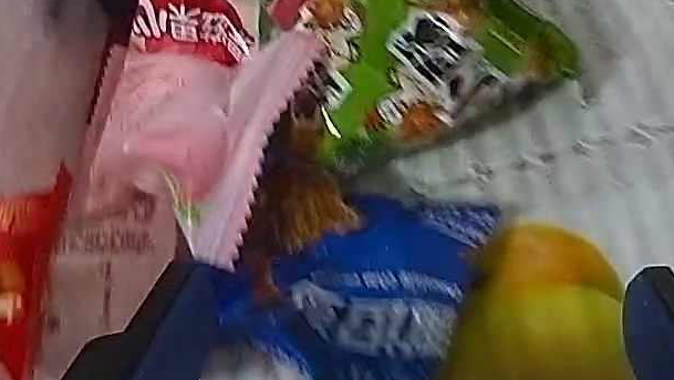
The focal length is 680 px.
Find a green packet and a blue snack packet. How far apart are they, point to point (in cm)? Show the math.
Green packet: at (425, 34), depth ≈ 14.2 cm
Blue snack packet: at (358, 304), depth ≈ 12.7 cm
Gap across the image ≈ 5.4 cm
Depth gap = 14.2 - 12.7 = 1.5 cm
Straight-line distance = √(gap across the image² + depth gap²) = √(5.4² + 1.5²) = 5.6 cm
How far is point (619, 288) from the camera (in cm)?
13.8
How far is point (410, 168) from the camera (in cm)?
16.5
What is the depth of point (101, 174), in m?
0.158
